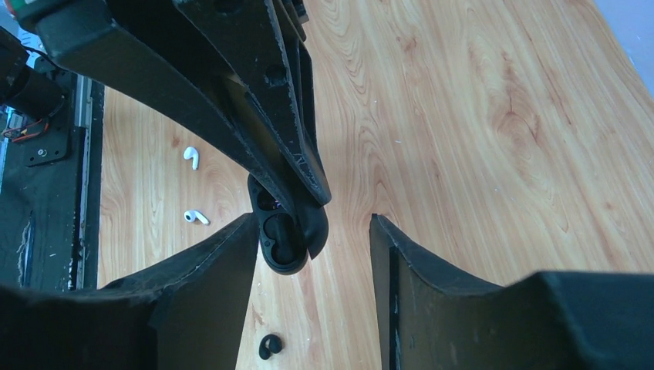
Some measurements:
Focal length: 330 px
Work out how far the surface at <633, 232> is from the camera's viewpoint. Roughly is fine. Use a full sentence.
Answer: The surface at <633, 232> lies at roughly 0.34 meters from the camera.
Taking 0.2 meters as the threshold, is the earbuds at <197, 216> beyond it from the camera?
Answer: Yes.
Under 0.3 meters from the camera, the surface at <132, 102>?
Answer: No.
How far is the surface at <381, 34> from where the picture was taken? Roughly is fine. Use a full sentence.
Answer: The distance from the camera to the surface at <381, 34> is 0.47 meters.
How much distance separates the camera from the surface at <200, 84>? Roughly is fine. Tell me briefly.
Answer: The depth of the surface at <200, 84> is 0.11 meters.
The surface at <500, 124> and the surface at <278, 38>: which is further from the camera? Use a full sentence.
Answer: Seen from the camera, of the surface at <500, 124> and the surface at <278, 38> the further one is the surface at <500, 124>.
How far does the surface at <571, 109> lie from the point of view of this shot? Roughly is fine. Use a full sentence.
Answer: The surface at <571, 109> appears at a camera distance of 0.39 meters.
